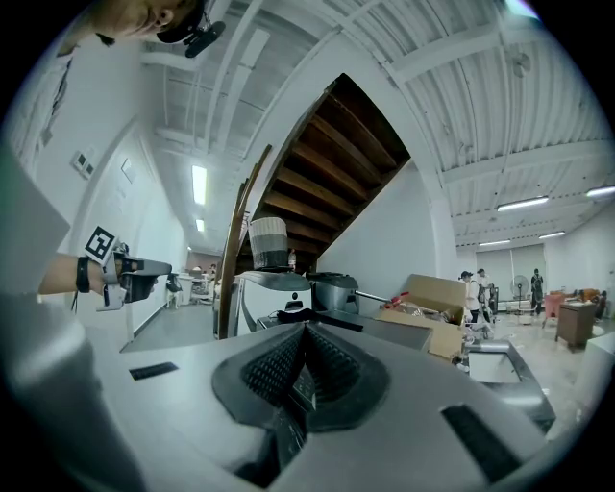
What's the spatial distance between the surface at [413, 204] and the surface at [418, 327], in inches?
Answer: 57.6 inches
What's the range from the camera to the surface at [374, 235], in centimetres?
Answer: 175.3 centimetres
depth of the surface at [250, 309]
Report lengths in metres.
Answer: 0.939 metres
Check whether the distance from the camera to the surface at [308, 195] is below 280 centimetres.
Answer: yep
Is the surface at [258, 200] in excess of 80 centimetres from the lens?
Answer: yep
